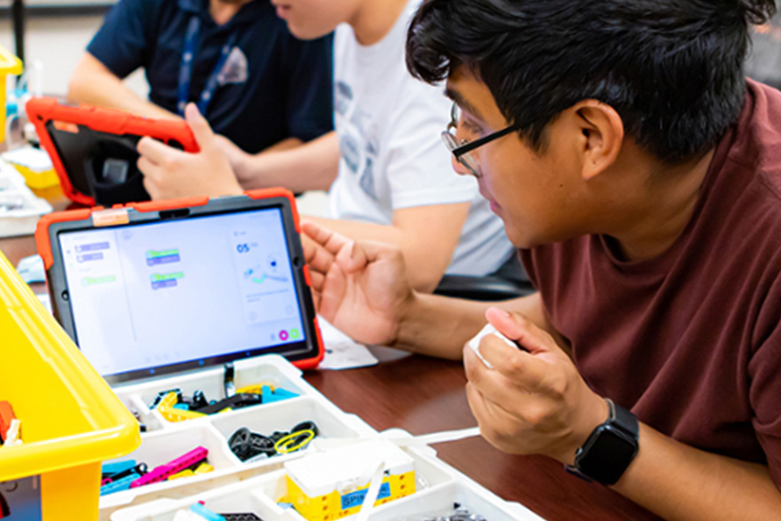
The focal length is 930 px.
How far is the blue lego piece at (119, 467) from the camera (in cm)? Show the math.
Opposite edges: (101, 469), (136, 463)
Physical size ≈ 3.4 cm
Size in the image = √((136 − 101)² + (469 − 463)²) = 36 px
Depth = focal length × physical size / size in the image = 930 × 3.4 / 36 = 87.8 cm
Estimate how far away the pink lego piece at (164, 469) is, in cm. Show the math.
Opposite edges: (130, 487), (207, 449)
Physical size ≈ 8.3 cm
Size in the image = √((207 − 130)² + (487 − 449)²) = 86 px
Depth = focal length × physical size / size in the image = 930 × 8.3 / 86 = 89.8 cm
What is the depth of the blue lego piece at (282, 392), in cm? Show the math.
Opposite edges: (261, 394), (298, 394)
Physical size ≈ 4.3 cm
Size in the image = 298 − 261 = 37 px
Depth = focal length × physical size / size in the image = 930 × 4.3 / 37 = 108.1 cm
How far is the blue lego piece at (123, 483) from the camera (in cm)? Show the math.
Opposite edges: (100, 493), (141, 475)
Physical size ≈ 4.2 cm
Size in the image = √((141 − 100)² + (493 − 475)²) = 45 px
Depth = focal length × physical size / size in the image = 930 × 4.2 / 45 = 86.8 cm
